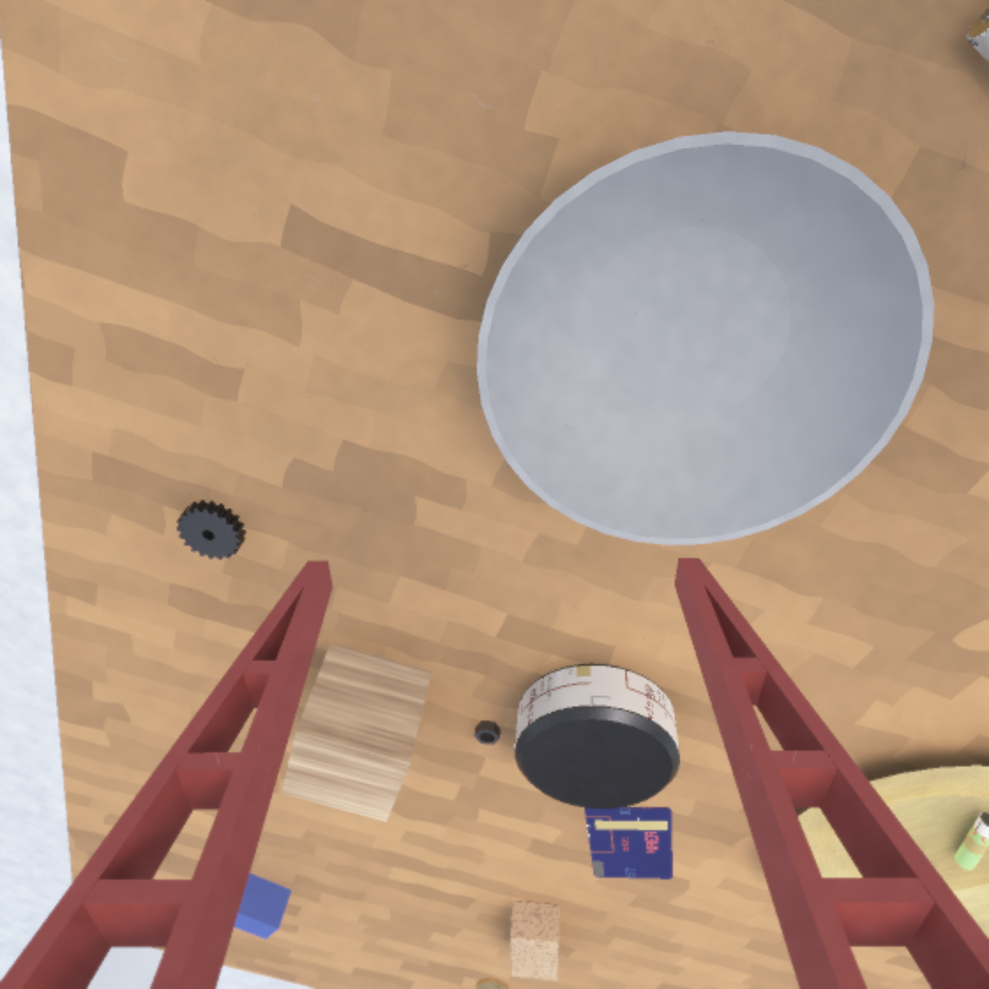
the can located at (x=597, y=737) horizontal side vs hand	right
the battery located at (x=973, y=843) left or right of hand	right
left or right from the fingertips to the spot at (x=664, y=306)	right
required lateral move for the bowl located at (x=705, y=338)	right
